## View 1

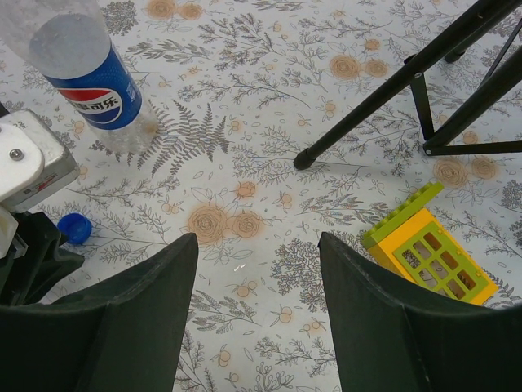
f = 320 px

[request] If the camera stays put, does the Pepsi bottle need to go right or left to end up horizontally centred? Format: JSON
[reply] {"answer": "right"}
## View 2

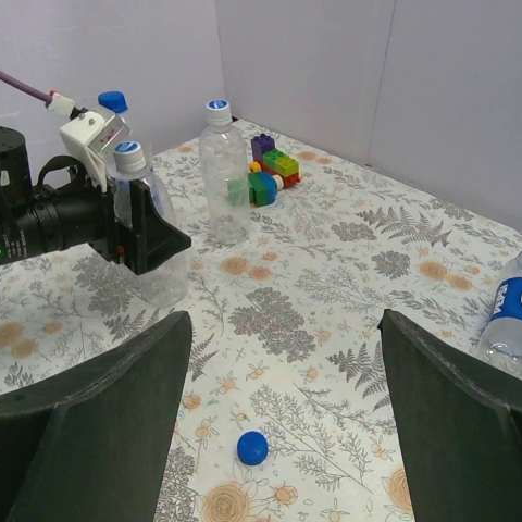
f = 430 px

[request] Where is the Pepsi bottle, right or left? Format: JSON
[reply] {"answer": "right"}
